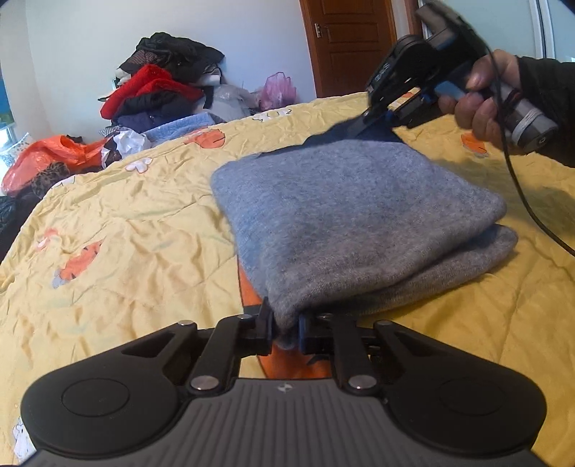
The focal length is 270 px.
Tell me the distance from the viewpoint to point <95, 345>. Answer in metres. 0.158 m
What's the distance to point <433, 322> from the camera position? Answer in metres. 0.134 m
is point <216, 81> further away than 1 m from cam yep
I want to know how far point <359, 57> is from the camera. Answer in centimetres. 197.4 cm
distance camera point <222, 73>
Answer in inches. 75.9 in
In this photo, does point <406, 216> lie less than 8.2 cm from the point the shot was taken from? nope
